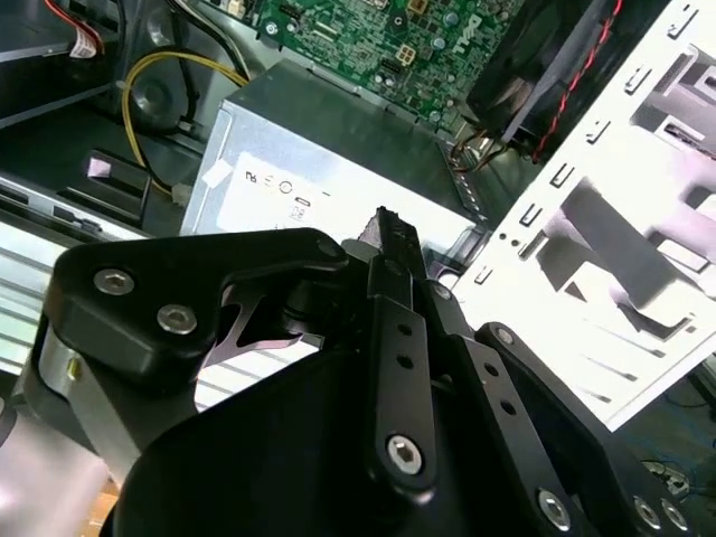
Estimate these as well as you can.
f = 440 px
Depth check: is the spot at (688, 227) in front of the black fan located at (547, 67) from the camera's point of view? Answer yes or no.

no

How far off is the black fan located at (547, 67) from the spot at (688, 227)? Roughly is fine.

28 cm

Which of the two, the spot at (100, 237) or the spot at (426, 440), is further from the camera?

the spot at (100, 237)

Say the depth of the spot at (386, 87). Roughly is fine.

32 cm

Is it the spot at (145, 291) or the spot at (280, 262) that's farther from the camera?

the spot at (280, 262)

